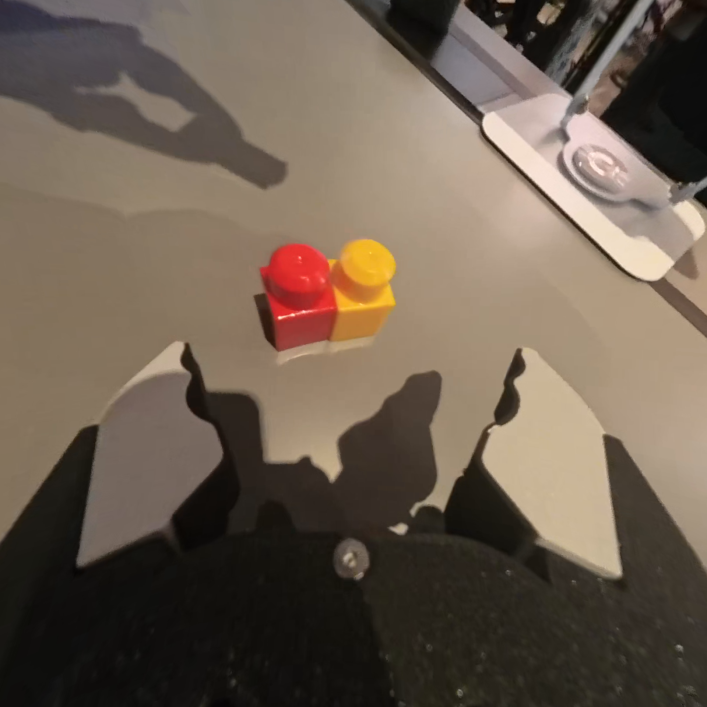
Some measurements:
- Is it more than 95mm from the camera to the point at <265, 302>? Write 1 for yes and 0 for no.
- 1
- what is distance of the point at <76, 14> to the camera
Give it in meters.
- The depth is 0.241m.
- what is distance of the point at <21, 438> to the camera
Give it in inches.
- About 5.2in.
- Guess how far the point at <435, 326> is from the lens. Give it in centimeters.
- Its depth is about 20.1cm.
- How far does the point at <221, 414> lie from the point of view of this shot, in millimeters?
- I'd estimate 154mm.
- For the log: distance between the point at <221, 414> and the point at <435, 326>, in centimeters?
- ~14.1cm
